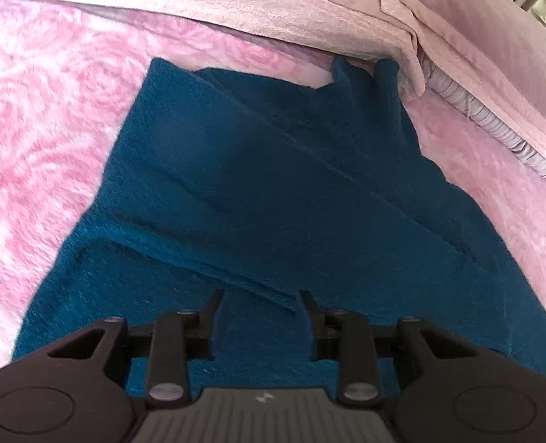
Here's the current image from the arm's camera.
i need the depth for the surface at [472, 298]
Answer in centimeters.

Roughly 32.5 cm

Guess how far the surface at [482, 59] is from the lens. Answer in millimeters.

Roughly 390 mm

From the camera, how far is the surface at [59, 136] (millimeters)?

Roughly 227 mm

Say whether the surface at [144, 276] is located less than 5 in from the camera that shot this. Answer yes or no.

No

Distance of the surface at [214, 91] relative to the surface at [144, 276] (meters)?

Roughly 0.183 m

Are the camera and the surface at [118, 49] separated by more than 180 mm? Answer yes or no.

Yes

